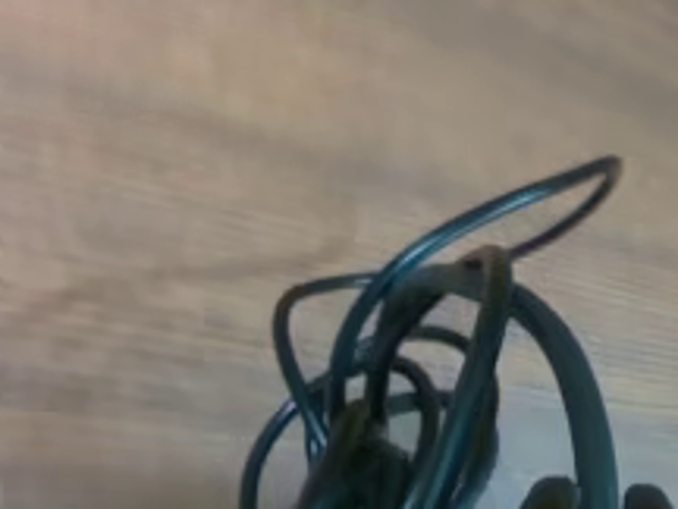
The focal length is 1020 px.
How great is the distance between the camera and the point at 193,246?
0.26 m

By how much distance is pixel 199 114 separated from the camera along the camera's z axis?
268mm

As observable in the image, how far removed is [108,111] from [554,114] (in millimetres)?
135

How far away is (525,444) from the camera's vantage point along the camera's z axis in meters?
0.29

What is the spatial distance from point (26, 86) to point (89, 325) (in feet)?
0.18

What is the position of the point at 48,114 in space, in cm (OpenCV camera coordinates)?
(-6.3, -3.2, 25.3)

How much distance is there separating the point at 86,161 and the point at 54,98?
1.6 centimetres

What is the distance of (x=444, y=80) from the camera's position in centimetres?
30.2

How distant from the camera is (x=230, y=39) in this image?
27.4 centimetres

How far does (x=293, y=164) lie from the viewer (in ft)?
0.91

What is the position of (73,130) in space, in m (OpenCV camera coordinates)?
(-0.058, -0.029, 0.254)

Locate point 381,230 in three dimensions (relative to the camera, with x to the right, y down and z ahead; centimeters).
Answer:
(1.2, -0.6, 28.4)

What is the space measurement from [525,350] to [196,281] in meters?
0.10

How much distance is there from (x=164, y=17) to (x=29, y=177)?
0.170 feet

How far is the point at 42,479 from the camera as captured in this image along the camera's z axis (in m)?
0.24

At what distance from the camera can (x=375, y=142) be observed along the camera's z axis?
0.29 metres

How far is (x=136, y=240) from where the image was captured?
0.839 feet
